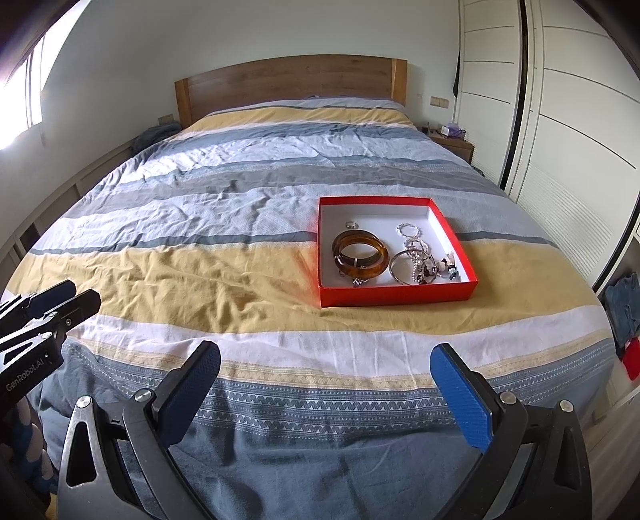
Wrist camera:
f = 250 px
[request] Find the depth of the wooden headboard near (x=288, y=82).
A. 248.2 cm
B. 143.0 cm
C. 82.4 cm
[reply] B. 143.0 cm
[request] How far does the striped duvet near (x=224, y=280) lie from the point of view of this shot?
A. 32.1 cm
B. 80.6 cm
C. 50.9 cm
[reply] A. 32.1 cm
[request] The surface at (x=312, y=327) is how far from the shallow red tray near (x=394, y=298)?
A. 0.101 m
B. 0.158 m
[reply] A. 0.101 m
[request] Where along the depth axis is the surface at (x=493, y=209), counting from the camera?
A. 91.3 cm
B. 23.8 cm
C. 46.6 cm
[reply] C. 46.6 cm
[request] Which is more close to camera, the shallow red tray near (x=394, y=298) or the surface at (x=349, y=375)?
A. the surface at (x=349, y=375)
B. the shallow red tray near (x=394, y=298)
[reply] A. the surface at (x=349, y=375)
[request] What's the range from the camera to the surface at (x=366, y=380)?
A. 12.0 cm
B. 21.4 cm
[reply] B. 21.4 cm
